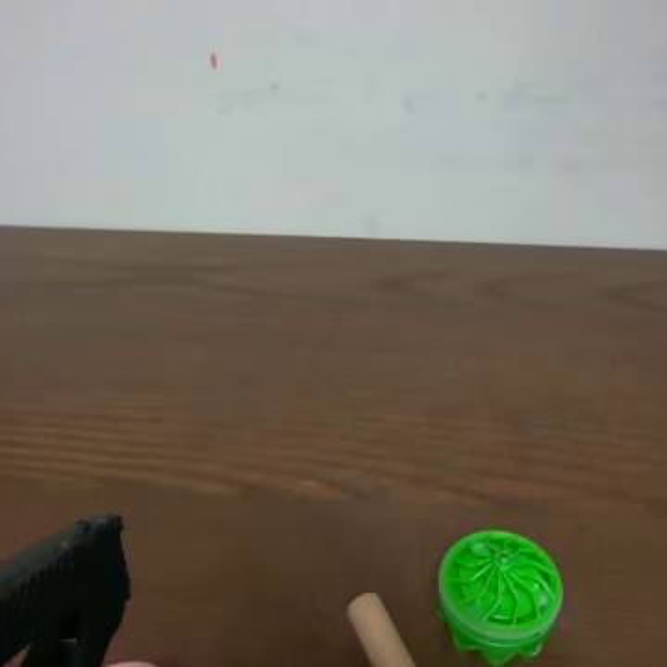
1. How far is the green round toy at (501, 590) in front of your fingers, counting only the direction they point? Use centimetres. A rough figure will do. Number only.
10
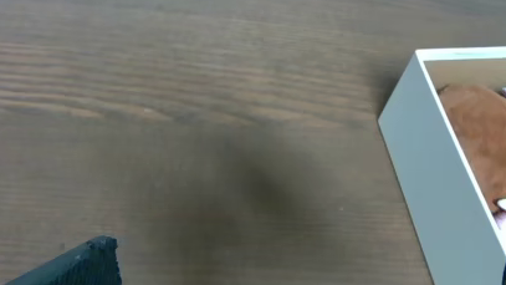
2. How far is the brown plush toy at (484, 117) in front of your fingers, counting only the direction they point? Use centimetres. A rough figure will do. Number only.
22
